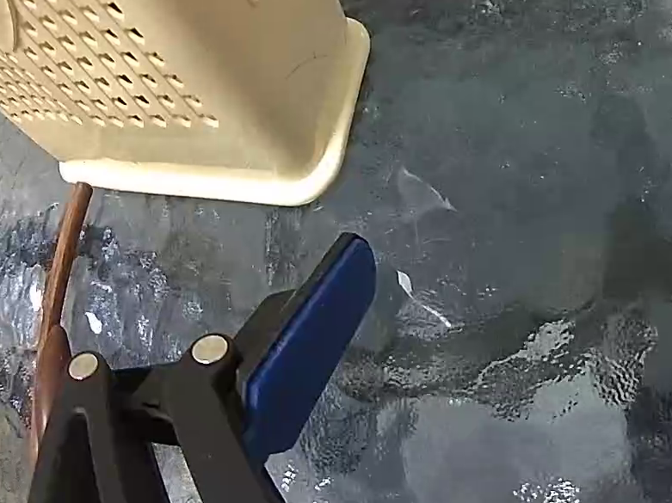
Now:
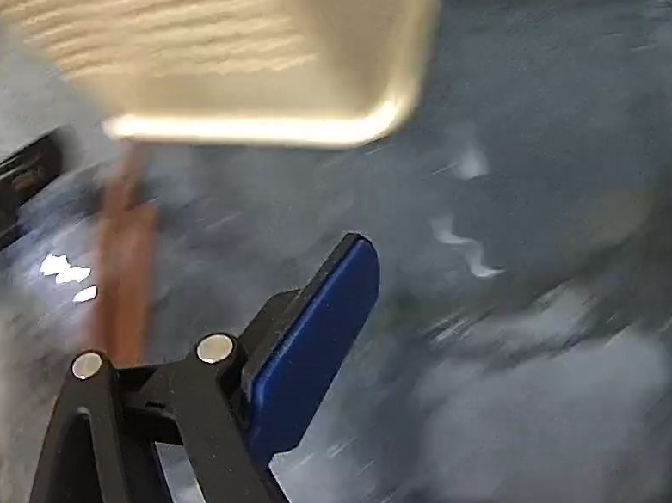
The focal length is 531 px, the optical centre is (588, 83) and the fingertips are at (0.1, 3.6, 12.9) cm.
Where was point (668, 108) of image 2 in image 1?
[629, 160]
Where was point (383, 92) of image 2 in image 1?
[319, 149]
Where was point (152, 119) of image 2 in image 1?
[94, 167]
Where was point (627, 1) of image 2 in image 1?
[586, 42]
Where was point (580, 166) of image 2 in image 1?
[538, 221]
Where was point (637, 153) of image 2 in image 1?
[599, 207]
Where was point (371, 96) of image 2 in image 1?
[303, 156]
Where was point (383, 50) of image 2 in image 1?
[321, 101]
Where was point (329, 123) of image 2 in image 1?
[263, 183]
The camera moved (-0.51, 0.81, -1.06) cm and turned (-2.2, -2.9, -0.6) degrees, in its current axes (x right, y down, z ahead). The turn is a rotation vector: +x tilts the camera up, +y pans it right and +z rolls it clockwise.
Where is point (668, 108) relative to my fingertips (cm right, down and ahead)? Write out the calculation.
Match in image 1: (629, 160)
Lens distortion: small
Corrected for the turn = (629, 160) rotated by (2.2, 2.9, 0.6) degrees = (655, 140)
Disparity in y = 140 - 108 = 32 px
Pixels from centre = 140 - 83 = 57 px
Depth = (focal length * move down - pixels from centre * move ahead) / disparity = (531 * 0.81 - 57 * (-1.06)) / 32 = (430.11 - (-60.42)) / 32 = 490.53 / 32 = 15.3 cm
Right of the camera = (x - centre x) * depth / focal length = (668 - 588) * 15.3 / 531 = 2.3 cm
Down from the camera = (y - centre y) * depth / focal length = (108 - 83) * 15.3 / 531 = 0.7 cm
From the fingertips = (right, down, depth) - fingertips = (2.3, 0.7, 15.3) - (0.1, 3.6, 12.9) = (2.2, -2.9, 2.4) cm
Is that point where the fingertips would close? no
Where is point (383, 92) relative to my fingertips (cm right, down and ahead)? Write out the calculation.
Match in image 1: (319, 149)
Lens distortion: too large to triangulate
Estimated depth ≈ 13.9 cm
Right of the camera ≈ -5.7 cm
Down from the camera ≈ 0.2 cm
From the fingertips = (right, down, depth) - fingertips = (-5.7, 0.2, 13.9) - (0.1, 3.6, 12.9) = (-5.8, -3.4, 1.0) cm
Is that point where the fingertips would close? no
